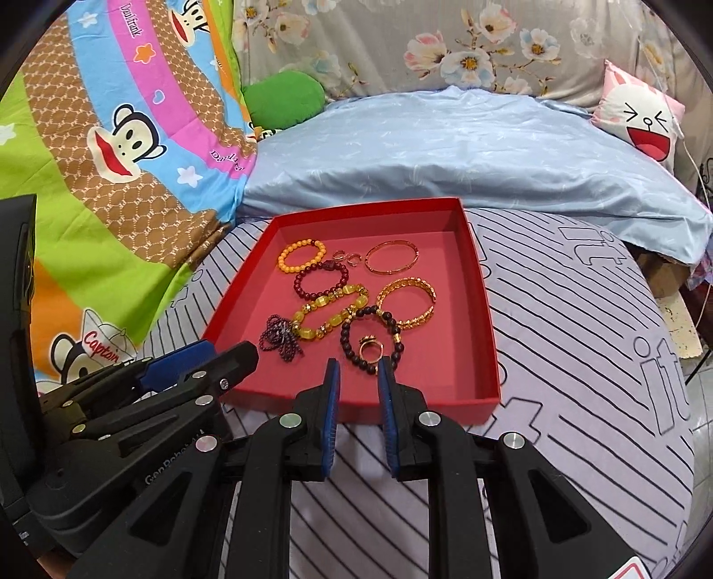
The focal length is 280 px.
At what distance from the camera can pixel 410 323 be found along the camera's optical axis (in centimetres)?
23.6

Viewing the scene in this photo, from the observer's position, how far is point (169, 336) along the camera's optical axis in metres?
0.306

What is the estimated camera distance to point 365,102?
0.884 metres

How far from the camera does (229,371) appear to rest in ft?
0.389

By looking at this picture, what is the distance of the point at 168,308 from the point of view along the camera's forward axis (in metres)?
0.353

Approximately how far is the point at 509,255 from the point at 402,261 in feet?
0.407

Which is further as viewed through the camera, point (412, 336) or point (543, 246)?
point (543, 246)

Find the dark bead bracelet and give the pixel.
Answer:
(372,339)

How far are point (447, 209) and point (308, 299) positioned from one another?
0.190 m

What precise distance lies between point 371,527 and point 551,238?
1.177 ft

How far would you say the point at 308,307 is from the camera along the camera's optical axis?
27.9 cm

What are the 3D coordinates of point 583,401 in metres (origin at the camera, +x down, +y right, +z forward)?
(0.080, 0.179, 0.153)

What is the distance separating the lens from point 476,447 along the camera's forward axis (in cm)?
6.8

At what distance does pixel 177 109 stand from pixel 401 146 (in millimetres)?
559

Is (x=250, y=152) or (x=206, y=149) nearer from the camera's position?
(x=206, y=149)

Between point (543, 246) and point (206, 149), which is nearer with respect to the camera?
point (543, 246)

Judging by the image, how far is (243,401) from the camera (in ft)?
0.652

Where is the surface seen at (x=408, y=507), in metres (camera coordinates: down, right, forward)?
(0.140, 0.034, 0.145)
